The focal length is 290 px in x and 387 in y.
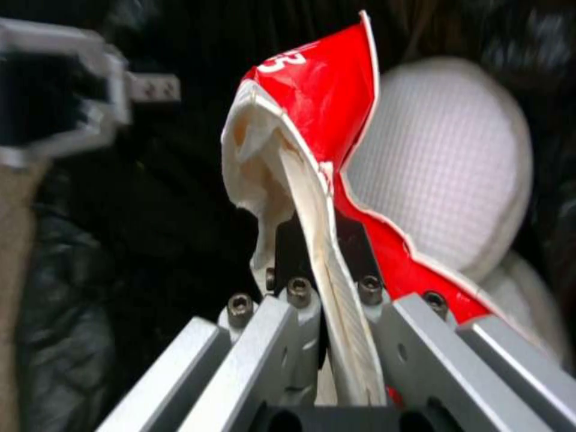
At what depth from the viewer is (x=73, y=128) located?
13.1 cm

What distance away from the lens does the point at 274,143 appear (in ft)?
0.387

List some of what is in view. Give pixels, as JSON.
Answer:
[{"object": "cup", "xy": [312, 96]}]

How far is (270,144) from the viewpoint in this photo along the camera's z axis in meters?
0.119
